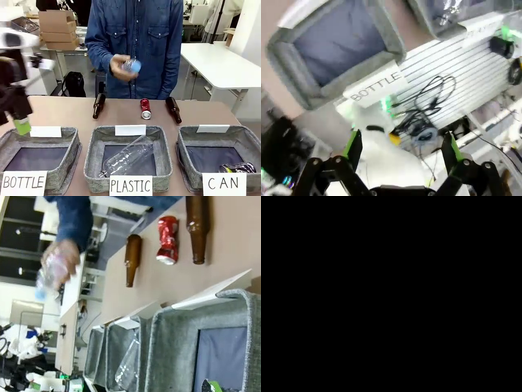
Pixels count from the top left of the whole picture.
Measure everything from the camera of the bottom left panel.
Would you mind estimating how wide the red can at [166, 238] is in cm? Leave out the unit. 5.0
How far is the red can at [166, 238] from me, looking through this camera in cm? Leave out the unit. 68.8
